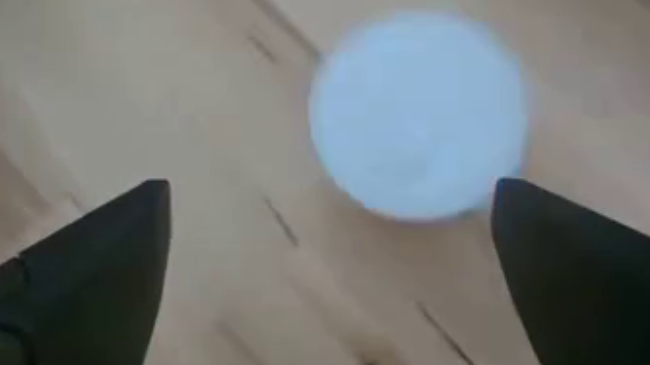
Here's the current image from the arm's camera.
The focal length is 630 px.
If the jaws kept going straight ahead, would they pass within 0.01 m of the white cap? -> No.
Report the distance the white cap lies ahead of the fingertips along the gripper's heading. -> Roughly 0.027 m.
